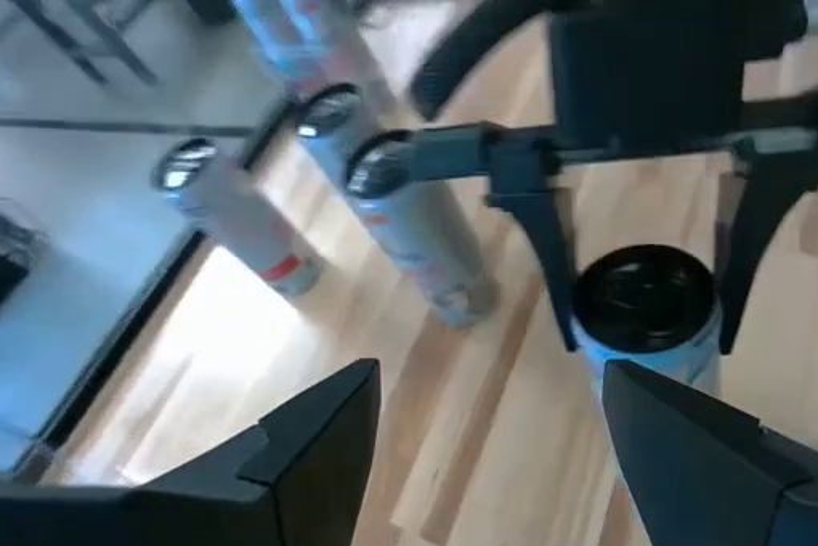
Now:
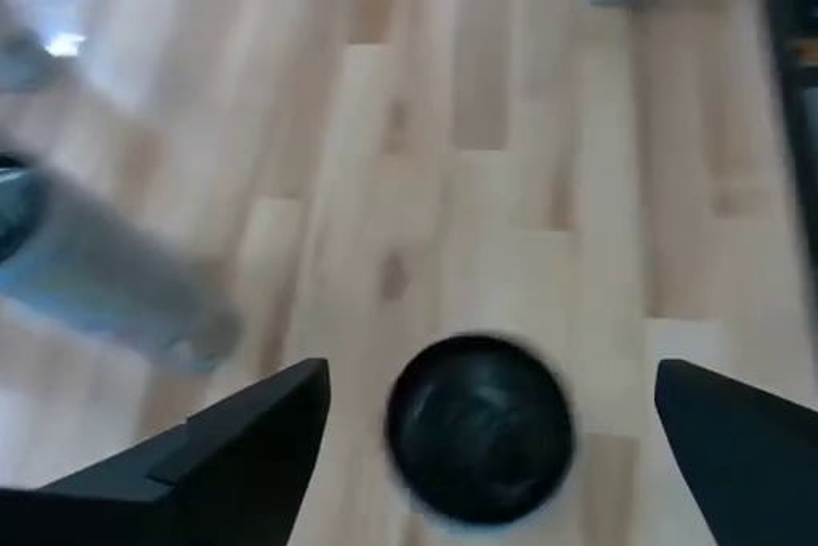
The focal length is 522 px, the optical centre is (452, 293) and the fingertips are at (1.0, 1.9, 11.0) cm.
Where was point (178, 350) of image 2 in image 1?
[455, 299]
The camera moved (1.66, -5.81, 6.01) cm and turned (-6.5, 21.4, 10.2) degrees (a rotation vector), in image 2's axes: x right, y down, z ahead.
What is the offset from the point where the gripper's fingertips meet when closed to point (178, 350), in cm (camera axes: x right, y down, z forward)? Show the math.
Same point in image 1: (455, 299)
Lens distortion: small
Without the rotation = (455, 299) rotated by (6.5, -21.4, -10.2) degrees = (247, 255)
Parallax in y = 255 - 350 = -95 px
Pixels from centre = 255 - 293 = -38 px
Depth = (focal length * move down - pixels from centre * move ahead) / parallax = (522 * (-5.81) - (-38) * 6.01) / (-95) = (-3032.82 - (-228.38)) / (-95) = -2804.44 / (-95) = 29.5 cm
Right of the camera = (x - centre x) * depth / focal length = (178 - 452) * 29.5 / 522 = -15.5 cm
Down from the camera = (y - centre y) * depth / focal length = (350 - 293) * 29.5 / 522 = 3.2 cm
Offset = (right, down, depth) - fingertips = (-15.5, 3.2, 29.5) - (1.0, 1.9, 11.0) = (-16.5, 1.3, 18.5) cm
Between the fingers? no
